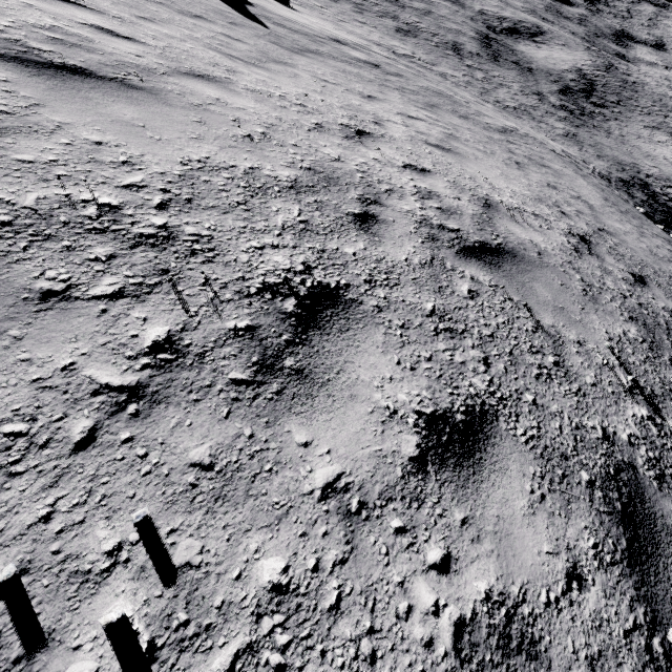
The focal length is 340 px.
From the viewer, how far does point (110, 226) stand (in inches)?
72.2

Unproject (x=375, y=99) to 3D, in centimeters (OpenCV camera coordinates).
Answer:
(94, -566, 803)

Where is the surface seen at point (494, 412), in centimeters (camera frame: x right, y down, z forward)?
(94, 45, 200)

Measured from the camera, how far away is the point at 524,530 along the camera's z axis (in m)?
1.56

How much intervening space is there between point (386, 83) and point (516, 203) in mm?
8164

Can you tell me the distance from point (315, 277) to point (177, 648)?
1790 mm

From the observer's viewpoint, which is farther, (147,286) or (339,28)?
(339,28)

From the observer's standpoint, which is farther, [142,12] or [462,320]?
[142,12]

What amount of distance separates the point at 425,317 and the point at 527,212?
4430mm

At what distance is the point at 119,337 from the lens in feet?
4.68

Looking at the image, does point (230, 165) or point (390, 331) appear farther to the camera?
point (230, 165)

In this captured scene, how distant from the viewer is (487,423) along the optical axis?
1.92 metres

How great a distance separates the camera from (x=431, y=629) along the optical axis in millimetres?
1170

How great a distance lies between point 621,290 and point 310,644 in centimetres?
559

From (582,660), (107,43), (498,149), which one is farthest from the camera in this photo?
(498,149)

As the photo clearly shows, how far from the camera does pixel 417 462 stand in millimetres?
1576

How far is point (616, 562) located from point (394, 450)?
125 cm

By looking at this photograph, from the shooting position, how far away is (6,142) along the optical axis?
1981 mm

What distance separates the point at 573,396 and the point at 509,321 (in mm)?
707

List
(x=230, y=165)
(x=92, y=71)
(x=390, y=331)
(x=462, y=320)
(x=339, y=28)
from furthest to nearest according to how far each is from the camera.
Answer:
(x=339, y=28) → (x=92, y=71) → (x=230, y=165) → (x=462, y=320) → (x=390, y=331)

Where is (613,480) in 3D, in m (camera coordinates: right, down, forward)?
(1.67, 0.87, 2.02)

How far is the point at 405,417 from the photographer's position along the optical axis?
1.72 m

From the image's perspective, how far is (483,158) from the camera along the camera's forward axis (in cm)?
754
